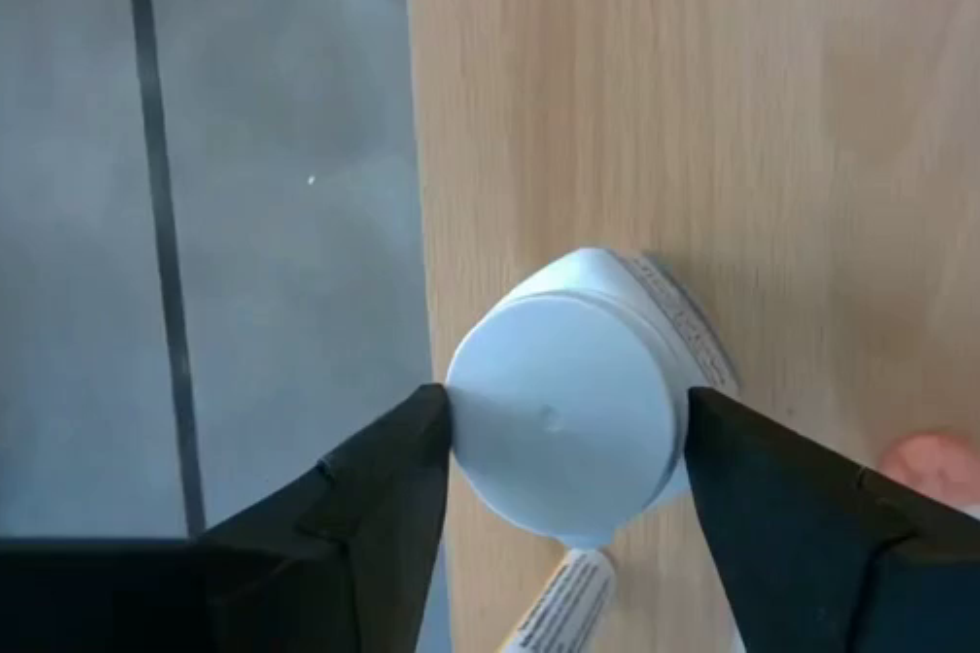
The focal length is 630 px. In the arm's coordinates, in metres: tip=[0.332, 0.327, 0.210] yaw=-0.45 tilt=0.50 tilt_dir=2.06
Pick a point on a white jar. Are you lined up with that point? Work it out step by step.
White jar: at (564, 420)
Going straight down, the gripper lands at: (579, 418)
Gap right in the picture ≈ 0.002 m
Gap up in the picture ≈ 0.003 m
Picture right, in the arm's axes = (cos(yaw), sin(yaw)) = (cos(-0.45), sin(-0.45)) = (0.900, -0.435)
Picture up, in the arm's axes = (-sin(yaw), cos(yaw)) = (0.435, 0.900)
Move = gap right · picture right + gap up · picture up = 0.002 · (0.900, -0.435) + 0.003 · (0.435, 0.900) = (0.003, 0.002) m
Goal = tip + move = (0.332, 0.327) + (0.003, 0.002) = (0.335, 0.329) m
Length of the move = √(0.003² + 0.002²) = 0.004 m
Lined up (within 0.02 m)? 0.004 < 0.02, so yes
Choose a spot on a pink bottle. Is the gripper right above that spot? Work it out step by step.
Pink bottle: at (947, 477)
Going straight down, the gripper lands at: (579, 418)
Gap right in the picture ≈ 0.067 m
Gap up in the picture ≈ -0.022 m
Picture right, in the arm's axes = (cos(yaw), sin(yaw)) = (cos(-0.45), sin(-0.45)) = (0.900, -0.435)
Picture up, in the arm's axes = (-sin(yaw), cos(yaw)) = (0.435, 0.900)
Move = gap right · picture right + gap up · picture up = 0.067 · (0.900, -0.435) + (-0.022) · (0.435, 0.900) = (0.051, -0.049) m
Goal = tip + move = (0.332, 0.327) + (0.051, -0.049) = (0.383, 0.278) m
Length of the move = √(0.051² + (-0.049)²) = 0.071 m
Lined up (within 0.02 m)? 0.071 ≥ 0.02, so no
